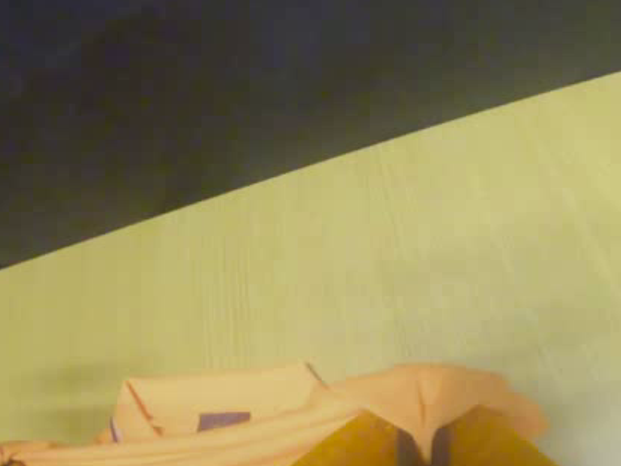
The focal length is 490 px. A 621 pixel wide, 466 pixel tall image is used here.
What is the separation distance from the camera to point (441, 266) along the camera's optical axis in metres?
0.308

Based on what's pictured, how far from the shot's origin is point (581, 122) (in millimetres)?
324

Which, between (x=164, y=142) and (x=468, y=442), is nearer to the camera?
(x=468, y=442)

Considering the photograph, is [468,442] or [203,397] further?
[203,397]

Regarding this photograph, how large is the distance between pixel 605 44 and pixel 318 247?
0.299 meters

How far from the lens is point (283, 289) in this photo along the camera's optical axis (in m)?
0.346

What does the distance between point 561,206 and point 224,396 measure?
270 millimetres

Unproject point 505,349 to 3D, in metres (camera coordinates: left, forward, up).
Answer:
(-0.110, 0.257, -0.080)

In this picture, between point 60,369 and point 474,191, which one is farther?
point 60,369

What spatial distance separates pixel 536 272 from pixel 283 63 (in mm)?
237

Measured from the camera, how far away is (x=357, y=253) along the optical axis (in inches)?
13.37

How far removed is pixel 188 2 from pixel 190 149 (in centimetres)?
14.1

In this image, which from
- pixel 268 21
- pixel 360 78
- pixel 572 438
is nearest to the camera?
pixel 572 438

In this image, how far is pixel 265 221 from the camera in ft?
1.282

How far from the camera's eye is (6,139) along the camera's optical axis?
0.350 meters

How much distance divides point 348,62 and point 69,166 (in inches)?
10.13

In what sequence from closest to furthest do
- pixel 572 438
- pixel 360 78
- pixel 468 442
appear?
1. pixel 468 442
2. pixel 572 438
3. pixel 360 78

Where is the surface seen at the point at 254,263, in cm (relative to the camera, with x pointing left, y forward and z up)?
(4.3, 36.9, -2.7)

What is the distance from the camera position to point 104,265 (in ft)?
1.416

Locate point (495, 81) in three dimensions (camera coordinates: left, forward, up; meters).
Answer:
(-0.144, 0.346, 0.137)

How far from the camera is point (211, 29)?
0.299 metres

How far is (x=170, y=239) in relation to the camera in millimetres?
419

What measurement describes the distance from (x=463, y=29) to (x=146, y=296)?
1.135 feet
